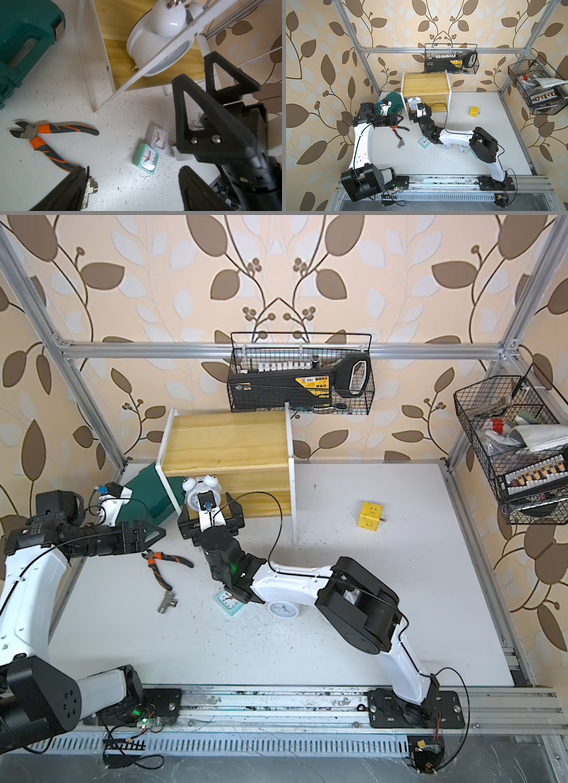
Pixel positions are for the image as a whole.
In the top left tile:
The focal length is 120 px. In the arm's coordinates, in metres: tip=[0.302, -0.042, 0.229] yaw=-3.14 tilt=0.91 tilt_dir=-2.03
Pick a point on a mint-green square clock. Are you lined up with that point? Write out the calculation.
Mint-green square clock: pixel (146, 157)
Where the gripper would land if lowered straight down: (87, 155)
Gap right in the picture ≈ 0.149 m
Gap up in the picture ≈ -0.009 m
Picture right, in the arm's axes = (cos(yaw), sin(yaw)) = (cos(-3.14), sin(-3.14)) = (-1.000, -0.002)
Picture up, in the arm's axes = (-sin(yaw), cos(yaw)) = (0.002, -1.000)
Move = gap right · picture right + gap up · picture up = 0.149 · (-1.000, -0.002) + (-0.009) · (0.002, -1.000) = (-0.149, 0.009) m
Target = tip + move = (0.302, -0.042) + (-0.149, 0.009) = (0.153, -0.033) m
Length of the move = √((-0.149)² + 0.009²) = 0.149 m
Lined up (within 0.02 m)? 0.149 ≥ 0.02, so no
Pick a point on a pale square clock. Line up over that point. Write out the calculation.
Pale square clock: pixel (158, 139)
Where the gripper would land if lowered straight down: (87, 155)
Gap right in the picture ≈ 0.199 m
Gap up in the picture ≈ 0.039 m
Picture right, in the arm's axes = (cos(yaw), sin(yaw)) = (cos(-3.14), sin(-3.14)) = (-1.000, -0.002)
Picture up, in the arm's axes = (-sin(yaw), cos(yaw)) = (0.002, -1.000)
Move = gap right · picture right + gap up · picture up = 0.199 · (-1.000, -0.002) + 0.039 · (0.002, -1.000) = (-0.199, -0.039) m
Target = tip + move = (0.302, -0.042) + (-0.199, -0.039) = (0.103, -0.081) m
Length of the move = √((-0.199)² + (-0.039)²) = 0.203 m
Lined up before the move (within 0.02 m)? 0.203 ≥ 0.02, so no
